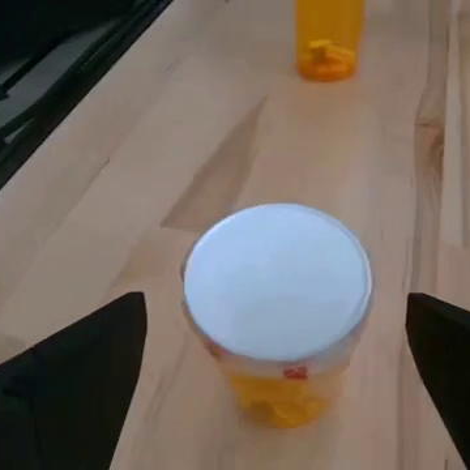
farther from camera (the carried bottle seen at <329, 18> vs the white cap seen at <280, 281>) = The carried bottle.
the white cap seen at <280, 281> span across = 4 cm.
